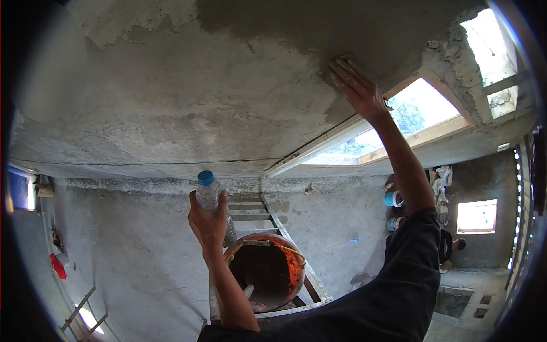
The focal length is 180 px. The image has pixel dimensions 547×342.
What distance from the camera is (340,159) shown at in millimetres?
1443

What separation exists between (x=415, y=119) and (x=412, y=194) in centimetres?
322.3

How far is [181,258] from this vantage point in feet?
5.710

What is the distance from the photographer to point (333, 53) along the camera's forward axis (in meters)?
0.263

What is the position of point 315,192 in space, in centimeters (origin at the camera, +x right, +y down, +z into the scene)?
(55.2, 31.0, 241.5)

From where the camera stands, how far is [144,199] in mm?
1744

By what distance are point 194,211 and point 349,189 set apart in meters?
2.618

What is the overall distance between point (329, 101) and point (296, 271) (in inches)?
21.88

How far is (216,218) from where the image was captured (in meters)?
0.327

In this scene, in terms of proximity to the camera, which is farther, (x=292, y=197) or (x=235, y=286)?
(x=292, y=197)

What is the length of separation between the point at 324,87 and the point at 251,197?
1.957 m

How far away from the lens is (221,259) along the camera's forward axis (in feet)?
0.996

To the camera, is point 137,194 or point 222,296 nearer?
point 222,296

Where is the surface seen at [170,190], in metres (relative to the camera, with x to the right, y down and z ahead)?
(-1.316, 0.244, 1.878)

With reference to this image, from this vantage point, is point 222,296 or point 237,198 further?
point 237,198

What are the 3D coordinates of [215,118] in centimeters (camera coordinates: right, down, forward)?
(-19.7, -16.9, 52.3)

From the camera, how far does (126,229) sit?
1532mm

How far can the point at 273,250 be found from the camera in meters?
0.728

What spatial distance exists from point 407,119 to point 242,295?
3.207m

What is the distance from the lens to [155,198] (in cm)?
181.6

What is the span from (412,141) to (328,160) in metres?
0.700
